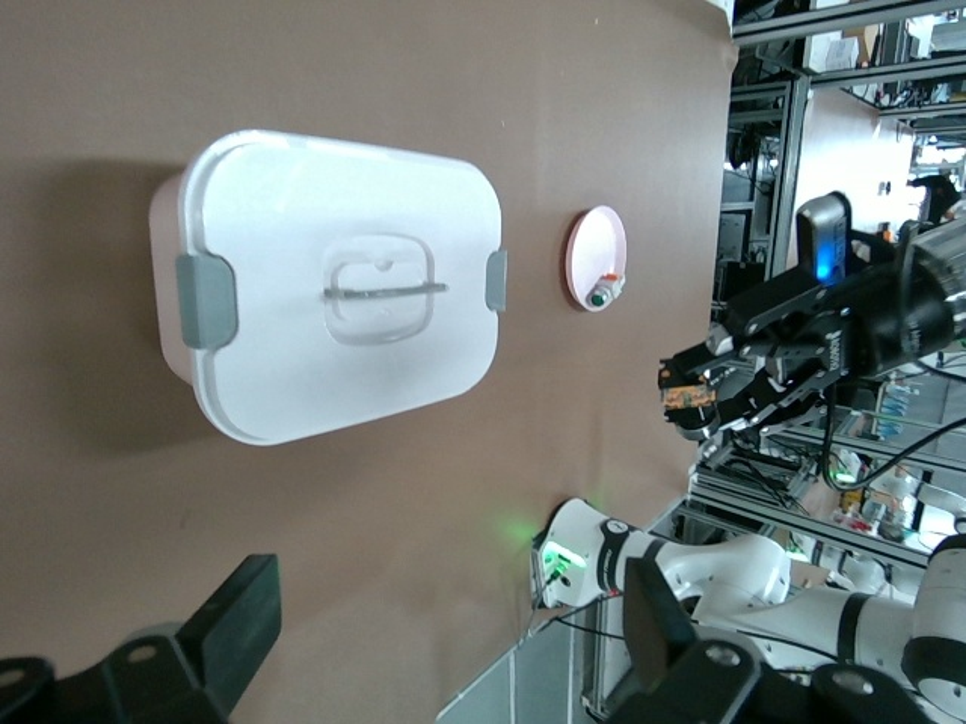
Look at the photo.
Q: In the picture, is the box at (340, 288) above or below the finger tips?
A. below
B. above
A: B.
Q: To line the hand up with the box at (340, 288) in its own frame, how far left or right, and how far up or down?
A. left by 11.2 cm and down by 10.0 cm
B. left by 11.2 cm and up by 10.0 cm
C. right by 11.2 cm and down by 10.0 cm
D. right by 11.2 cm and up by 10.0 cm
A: B.
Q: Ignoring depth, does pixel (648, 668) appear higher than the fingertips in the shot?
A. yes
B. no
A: B.
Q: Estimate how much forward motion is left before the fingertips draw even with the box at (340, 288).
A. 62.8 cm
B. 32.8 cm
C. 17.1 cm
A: B.
